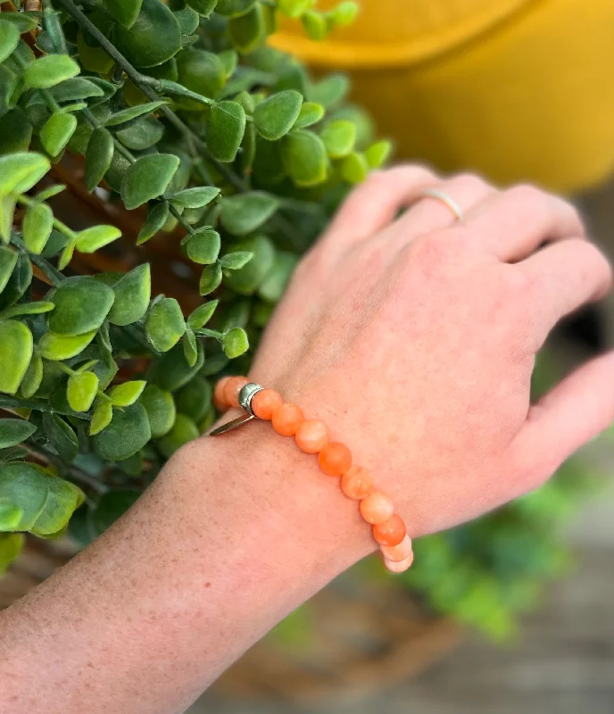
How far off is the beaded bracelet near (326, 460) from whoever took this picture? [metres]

0.301

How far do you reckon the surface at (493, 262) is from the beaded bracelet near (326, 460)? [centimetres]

8.5

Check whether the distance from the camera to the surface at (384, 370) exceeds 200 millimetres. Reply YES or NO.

YES.

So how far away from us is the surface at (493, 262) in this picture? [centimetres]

33.0

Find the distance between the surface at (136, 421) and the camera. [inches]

11.3

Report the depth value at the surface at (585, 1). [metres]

0.443

